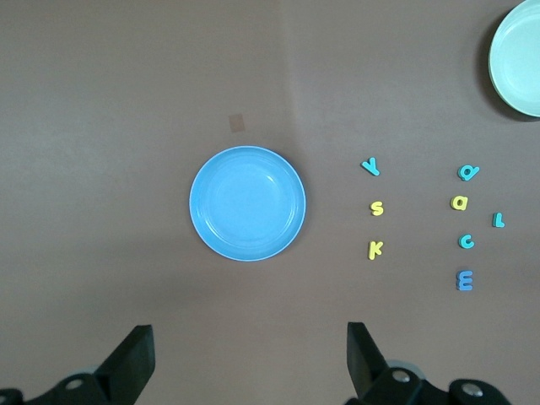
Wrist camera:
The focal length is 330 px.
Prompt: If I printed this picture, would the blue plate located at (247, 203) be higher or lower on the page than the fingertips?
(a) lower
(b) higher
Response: b

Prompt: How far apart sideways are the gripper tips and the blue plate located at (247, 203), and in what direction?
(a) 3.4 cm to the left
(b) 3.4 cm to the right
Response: a

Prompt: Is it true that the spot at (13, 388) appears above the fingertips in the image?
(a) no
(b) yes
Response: a

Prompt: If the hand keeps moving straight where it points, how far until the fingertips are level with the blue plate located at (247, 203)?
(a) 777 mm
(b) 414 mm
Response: b

